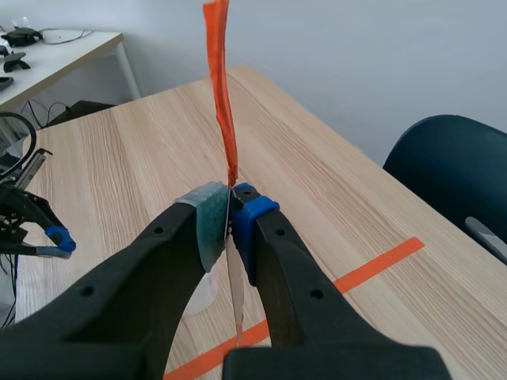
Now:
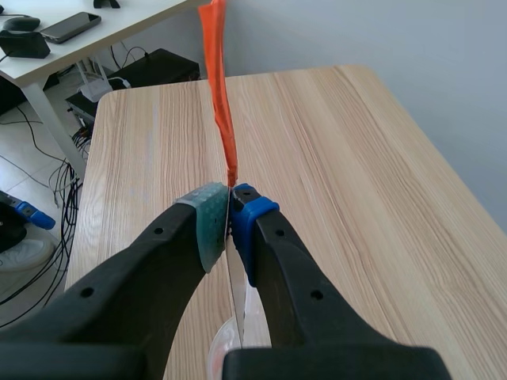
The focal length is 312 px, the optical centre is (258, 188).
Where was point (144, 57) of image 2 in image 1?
[65, 111]
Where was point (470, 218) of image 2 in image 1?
[337, 150]
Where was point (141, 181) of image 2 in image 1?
[73, 191]
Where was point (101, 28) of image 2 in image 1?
[15, 86]
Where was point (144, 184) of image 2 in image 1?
[76, 192]
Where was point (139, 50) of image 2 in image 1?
[59, 105]
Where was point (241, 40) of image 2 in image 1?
[152, 76]
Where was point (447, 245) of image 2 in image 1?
[323, 171]
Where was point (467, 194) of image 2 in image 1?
[334, 135]
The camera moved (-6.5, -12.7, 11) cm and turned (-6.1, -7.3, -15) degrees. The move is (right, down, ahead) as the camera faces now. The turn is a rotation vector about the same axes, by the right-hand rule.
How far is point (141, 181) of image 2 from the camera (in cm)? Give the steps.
Match in image 1: (73, 191)
Lens distortion: small
Without the rotation = (73, 191) rotated by (6.1, 7.3, 15) degrees = (130, 118)
Disparity in y = 118 - 181 = -63 px
Pixels from centre = 118 - 188 = -70 px
Depth = (focal length · move down - pixels from centre · move ahead) / disparity = (312 · (-12.7) - (-70) · 11) / (-63) = (-3962.4 - (-770)) / (-63) = -3192.4 / (-63) = 50.7 cm
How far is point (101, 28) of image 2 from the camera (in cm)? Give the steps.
Match in image 1: (15, 86)
Lens distortion: too large to triangulate
Estimated depth ≈ 84.6 cm
